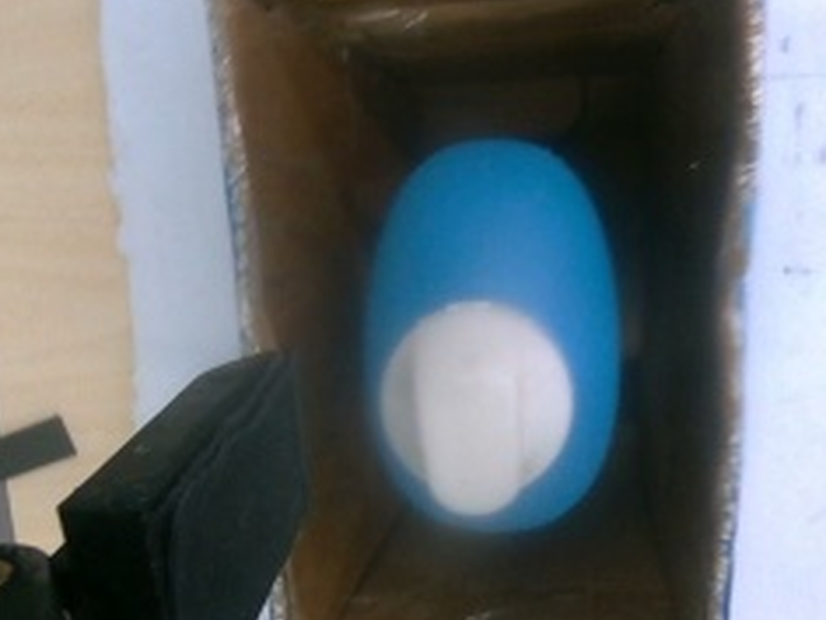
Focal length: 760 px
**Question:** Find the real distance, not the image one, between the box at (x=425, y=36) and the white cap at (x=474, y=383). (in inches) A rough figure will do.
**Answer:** 5 inches.

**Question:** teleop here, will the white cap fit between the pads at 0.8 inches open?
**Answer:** No.

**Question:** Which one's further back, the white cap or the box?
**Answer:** The box.

